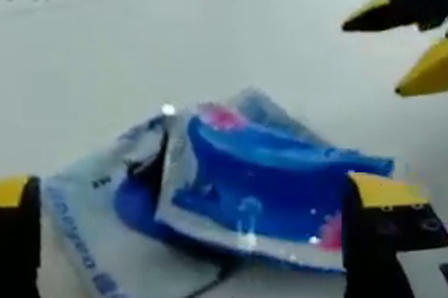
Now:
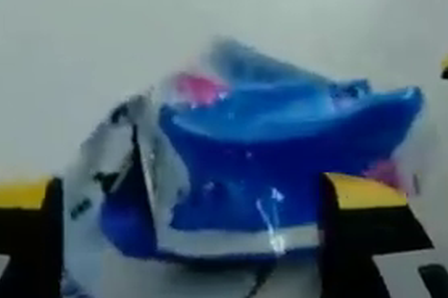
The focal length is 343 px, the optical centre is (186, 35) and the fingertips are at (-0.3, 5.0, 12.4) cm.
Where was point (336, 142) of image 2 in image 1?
[319, 182]
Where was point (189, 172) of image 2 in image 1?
[197, 171]
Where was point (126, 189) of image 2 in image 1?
[144, 174]
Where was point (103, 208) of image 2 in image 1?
[122, 185]
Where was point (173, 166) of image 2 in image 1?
[188, 162]
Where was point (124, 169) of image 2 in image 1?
[149, 160]
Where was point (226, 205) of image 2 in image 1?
[216, 204]
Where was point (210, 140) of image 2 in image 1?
[221, 153]
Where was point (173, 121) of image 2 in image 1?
[198, 131]
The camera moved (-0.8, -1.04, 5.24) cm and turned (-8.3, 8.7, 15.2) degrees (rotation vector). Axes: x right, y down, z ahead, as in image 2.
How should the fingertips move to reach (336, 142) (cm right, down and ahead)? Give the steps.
Match in image 1: (319, 182)
Lens distortion: too large to triangulate
Estimated depth ≈ 14.1 cm
Right of the camera ≈ 6.8 cm
Down from the camera ≈ 4.9 cm
Offset = (right, down, depth) - fingertips = (6.8, 4.9, 14.1) - (-0.3, 5.0, 12.4) = (7.1, -0.1, 1.7) cm
Between the fingers? no
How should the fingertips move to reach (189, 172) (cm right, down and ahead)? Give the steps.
Match in image 1: (197, 171)
Lens distortion: small
With the camera's turn undone = (197, 171) rotated by (8.3, -8.7, -15.2) degrees = (173, 116)
Disparity in y = 116 - 172 = -56 px
Pixels from centre = 116 - 35 = 81 px
Depth = (focal length × move down - pixels from centre × move ahead) / disparity = (343 × (-1.04) - 81 × 5.24) / (-56) = (-356.72 - 424.44) / (-56) = -781.16 / (-56) = 13.9 cm
Right of the camera ≈ 0.1 cm
Down from the camera ≈ 5.9 cm
Offset = (right, down, depth) - fingertips = (0.1, 5.9, 13.9) - (-0.3, 5.0, 12.4) = (0.4, 0.9, 1.5) cm
Between the fingers? maybe
